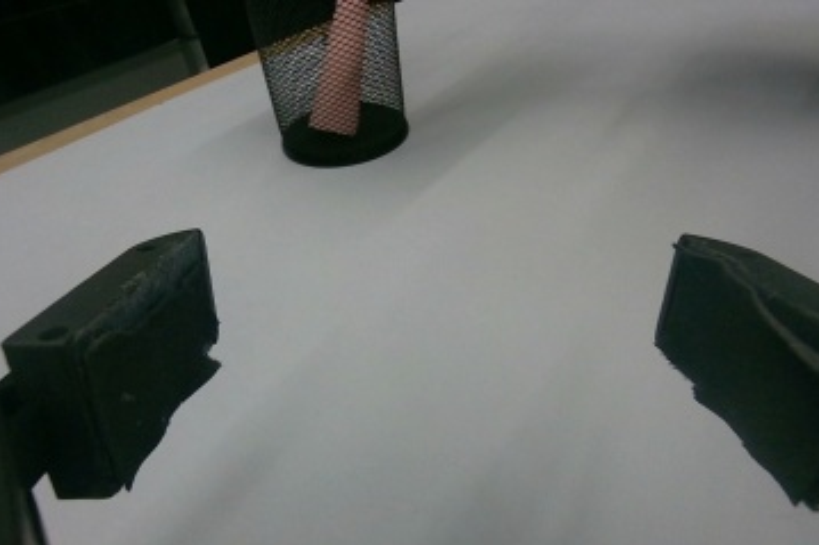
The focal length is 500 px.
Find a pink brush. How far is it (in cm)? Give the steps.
Position in the image: (336, 112)
Endpoints: (324, 63), (360, 69)
Size in pixels = √((360 - 324)² + (69 - 63)²) = 36 px
Physical size ≈ 2.0 cm
Distance from the camera = focal length × physical size / size in pixels = 500 × 2.0 / 36 = 27.8 cm
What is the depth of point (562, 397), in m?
0.163
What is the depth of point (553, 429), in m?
0.154
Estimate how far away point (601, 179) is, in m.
0.263
